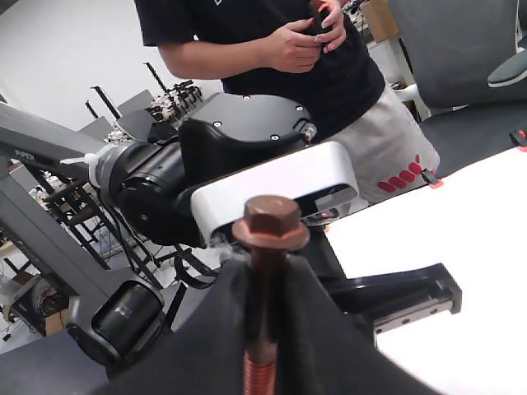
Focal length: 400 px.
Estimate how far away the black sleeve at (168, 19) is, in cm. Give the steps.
Actual size ~ 10.3 cm
Endpoints: (141, 23), (190, 17)
Apparent size = sqrt((190 - 141)**2 + (23 - 17)**2) = 49 px
Distance = focal length * actual size / apparent size = 400 * 10.3 / 49 = 84.1 cm
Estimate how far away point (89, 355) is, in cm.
48.9
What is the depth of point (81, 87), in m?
4.487
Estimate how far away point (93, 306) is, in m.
0.487
